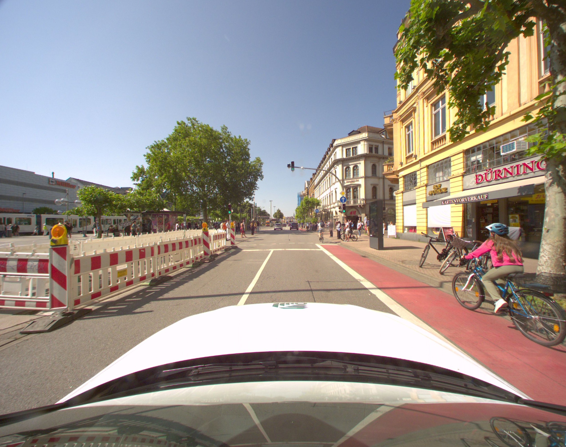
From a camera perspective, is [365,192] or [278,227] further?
[278,227]

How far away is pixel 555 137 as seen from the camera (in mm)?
3730

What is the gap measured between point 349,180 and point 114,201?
110 feet

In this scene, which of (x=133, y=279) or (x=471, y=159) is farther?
(x=471, y=159)

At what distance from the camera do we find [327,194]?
49503 millimetres

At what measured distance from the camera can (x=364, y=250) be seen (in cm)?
1070

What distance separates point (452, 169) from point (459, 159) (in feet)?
2.02

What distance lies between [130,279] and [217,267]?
2.95 meters

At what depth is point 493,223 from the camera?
1066cm

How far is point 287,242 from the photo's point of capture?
15.6 m

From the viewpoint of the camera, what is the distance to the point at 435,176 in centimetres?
1402

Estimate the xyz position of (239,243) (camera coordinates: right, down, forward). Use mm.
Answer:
(-3690, 1577, 16342)

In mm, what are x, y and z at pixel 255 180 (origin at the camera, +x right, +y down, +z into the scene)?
(-5156, -6748, 34868)

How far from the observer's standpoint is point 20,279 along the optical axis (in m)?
4.71

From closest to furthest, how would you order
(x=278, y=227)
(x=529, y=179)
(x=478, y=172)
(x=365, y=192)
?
(x=529, y=179)
(x=478, y=172)
(x=365, y=192)
(x=278, y=227)

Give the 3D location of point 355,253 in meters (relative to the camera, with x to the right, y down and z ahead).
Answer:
(3.32, 1.52, 10.31)

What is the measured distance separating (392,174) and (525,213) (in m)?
9.23

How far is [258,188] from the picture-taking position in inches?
1331

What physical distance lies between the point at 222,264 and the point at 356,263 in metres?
4.97

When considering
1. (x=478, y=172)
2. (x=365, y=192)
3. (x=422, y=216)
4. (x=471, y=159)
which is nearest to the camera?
(x=478, y=172)

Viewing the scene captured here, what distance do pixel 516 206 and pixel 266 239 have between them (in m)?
15.6

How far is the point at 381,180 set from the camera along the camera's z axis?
3749 cm

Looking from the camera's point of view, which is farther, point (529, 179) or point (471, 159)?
point (471, 159)
